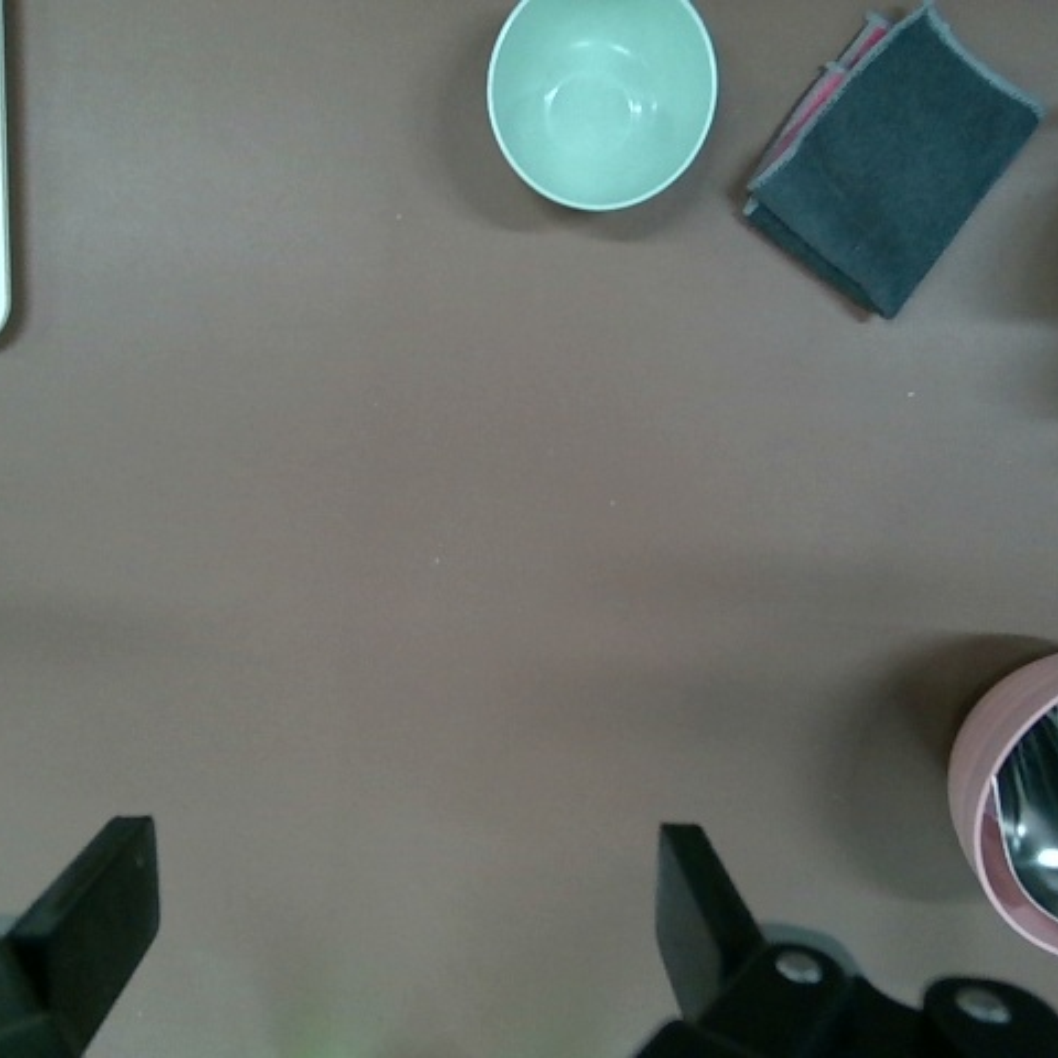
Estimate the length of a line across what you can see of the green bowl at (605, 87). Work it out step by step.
Physical size ≈ 12.0 cm
Opposite edges: (488, 105), (715, 105)
Size in the image = 715 - 488 = 227 px
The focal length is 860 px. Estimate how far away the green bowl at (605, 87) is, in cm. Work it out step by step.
Distance = focal length × physical size / size in the image = 860 × 12.0 / 227 = 45.5 cm
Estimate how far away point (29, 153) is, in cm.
50.0
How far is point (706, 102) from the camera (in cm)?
44.8
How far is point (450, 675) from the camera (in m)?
0.571
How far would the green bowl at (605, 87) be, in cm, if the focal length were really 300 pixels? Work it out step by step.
Distance = focal length × physical size / size in the image = 300 × 12.0 / 227 = 15.9 cm
